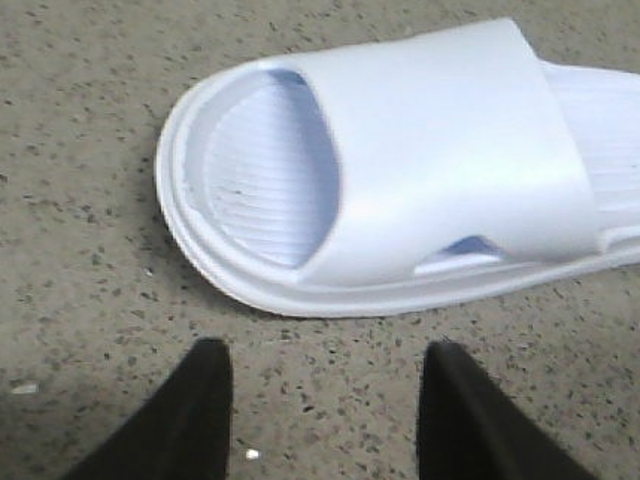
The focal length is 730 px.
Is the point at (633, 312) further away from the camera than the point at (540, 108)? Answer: Yep
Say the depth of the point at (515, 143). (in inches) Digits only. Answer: 8.7
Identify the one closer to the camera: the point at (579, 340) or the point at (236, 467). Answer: point at (236, 467)
